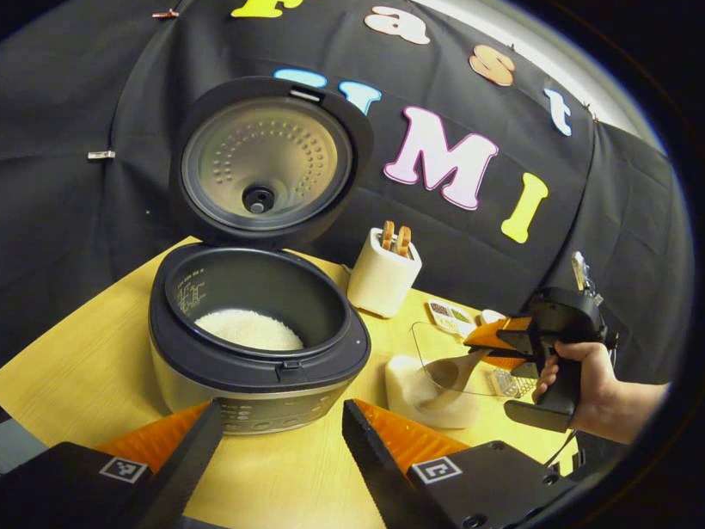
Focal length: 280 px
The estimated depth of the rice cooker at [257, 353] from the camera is 20.5 cm.
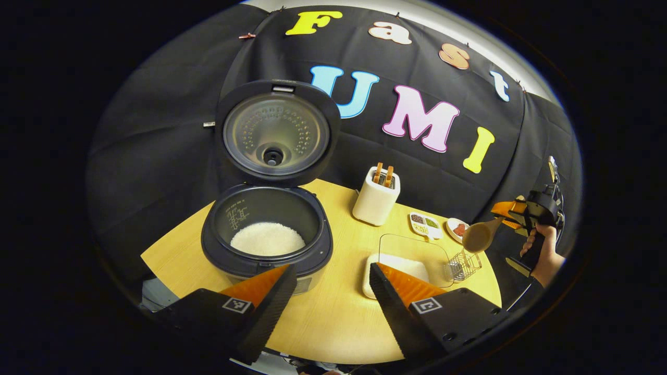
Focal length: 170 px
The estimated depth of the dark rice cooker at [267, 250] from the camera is 32.5 cm.
